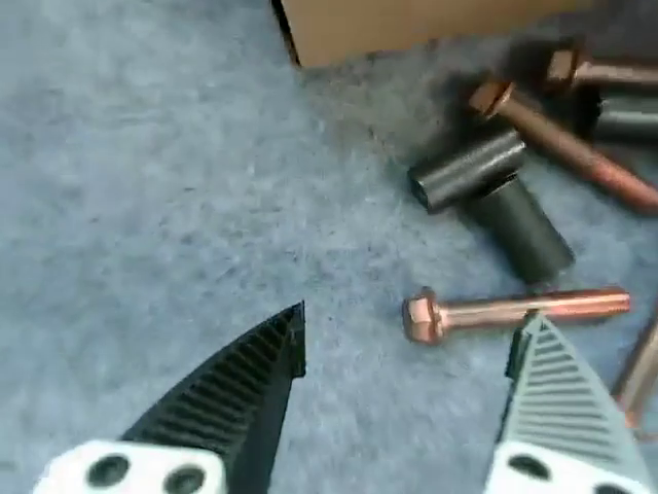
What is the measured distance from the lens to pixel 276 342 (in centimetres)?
11.2

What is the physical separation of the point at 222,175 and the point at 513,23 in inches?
4.31

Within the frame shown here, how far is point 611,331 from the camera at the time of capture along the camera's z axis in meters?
0.159

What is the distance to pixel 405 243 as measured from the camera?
161mm

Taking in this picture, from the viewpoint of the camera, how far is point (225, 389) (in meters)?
0.094

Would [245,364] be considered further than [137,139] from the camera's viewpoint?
No

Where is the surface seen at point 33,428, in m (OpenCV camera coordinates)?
(-0.107, 0.066, 0.168)

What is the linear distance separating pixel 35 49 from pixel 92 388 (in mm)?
123

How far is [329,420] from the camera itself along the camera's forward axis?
0.538 ft

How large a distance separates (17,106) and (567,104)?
0.629 ft

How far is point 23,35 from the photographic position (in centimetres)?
16.7

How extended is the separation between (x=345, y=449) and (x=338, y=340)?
0.039m

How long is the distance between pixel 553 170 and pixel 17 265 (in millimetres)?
191

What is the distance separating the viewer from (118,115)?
16.5cm

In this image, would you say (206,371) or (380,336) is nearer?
(206,371)

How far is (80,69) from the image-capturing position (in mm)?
166

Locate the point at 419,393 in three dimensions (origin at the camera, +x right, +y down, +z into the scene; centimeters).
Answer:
(3.2, 5.1, 16.2)

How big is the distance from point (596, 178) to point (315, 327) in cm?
10.6

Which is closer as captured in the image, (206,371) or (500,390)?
(206,371)

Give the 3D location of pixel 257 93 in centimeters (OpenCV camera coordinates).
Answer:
(-2.5, -5.4, 16.3)

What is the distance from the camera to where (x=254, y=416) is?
3.45 inches
